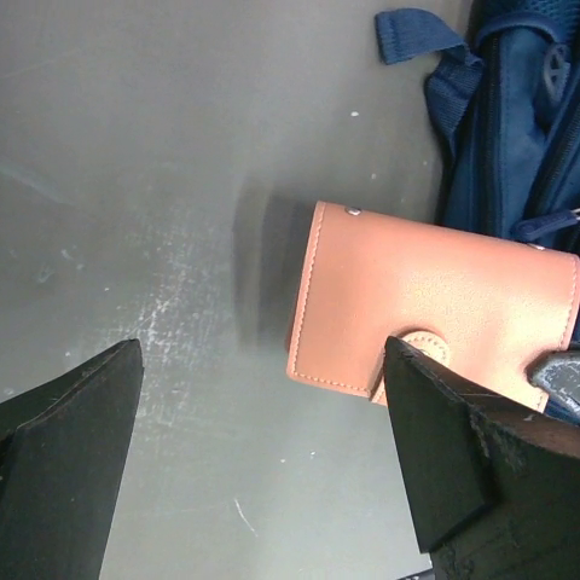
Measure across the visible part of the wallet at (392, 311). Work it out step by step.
True size ≈ 10.3 cm
Edges: (298, 292), (564, 348)
Apparent size = √((564 − 298)² + (348 − 292)²) = 272 px
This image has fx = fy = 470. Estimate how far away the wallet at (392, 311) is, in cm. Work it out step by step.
Depth = focal length × true size ÷ apparent size = 470 × 10.3 ÷ 272 = 17.8 cm
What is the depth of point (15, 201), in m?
0.160
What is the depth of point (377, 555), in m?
0.320
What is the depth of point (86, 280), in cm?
17.9
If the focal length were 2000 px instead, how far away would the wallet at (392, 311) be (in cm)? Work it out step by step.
Depth = focal length × true size ÷ apparent size = 2000 × 10.3 ÷ 272 = 75.7 cm
